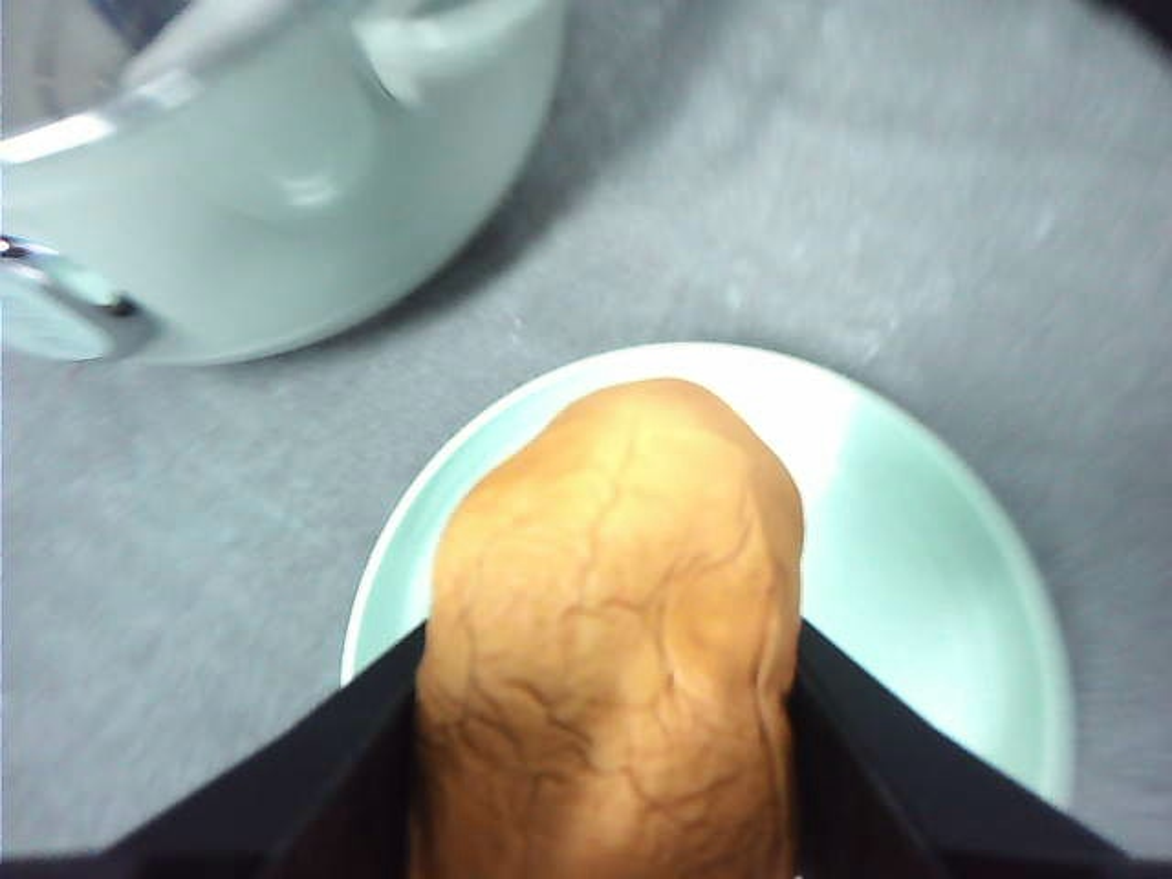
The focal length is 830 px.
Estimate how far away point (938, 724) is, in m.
0.24
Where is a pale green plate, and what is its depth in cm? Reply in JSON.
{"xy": [925, 586], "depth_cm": 25.3}
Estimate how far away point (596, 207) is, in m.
0.31
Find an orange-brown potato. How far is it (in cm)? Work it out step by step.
Location: (612, 654)
Opposite edges: (429, 626), (796, 634)
Apparent size = sqrt((796 - 429)^2 + (634 - 626)^2) = 367 px
Physical size ≈ 4.4 cm
Distance from the camera = focal length * physical size / apparent size = 830 * 4.4 / 367 = 10.0 cm
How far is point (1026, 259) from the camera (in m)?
0.28
